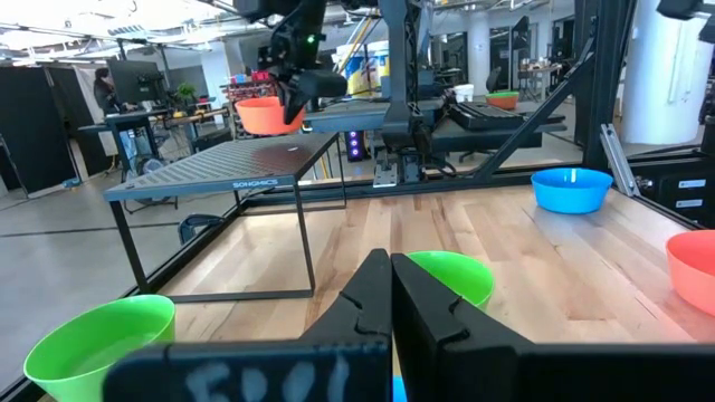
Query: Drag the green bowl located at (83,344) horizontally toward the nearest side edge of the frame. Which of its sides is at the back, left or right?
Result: right
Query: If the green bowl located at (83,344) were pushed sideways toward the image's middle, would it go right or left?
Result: right
